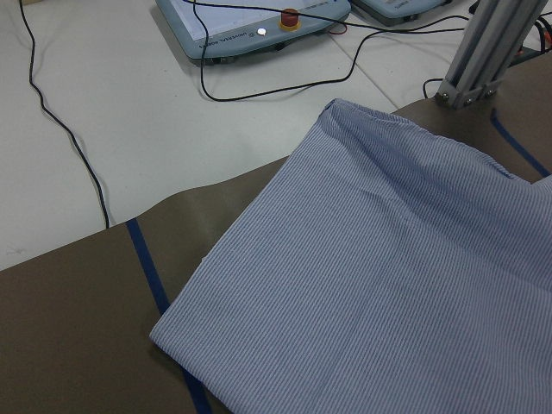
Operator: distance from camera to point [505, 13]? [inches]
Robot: 14.0 inches
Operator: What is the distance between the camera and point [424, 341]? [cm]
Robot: 32.1 centimeters
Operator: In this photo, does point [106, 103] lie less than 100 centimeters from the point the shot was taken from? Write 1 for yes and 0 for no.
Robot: 1
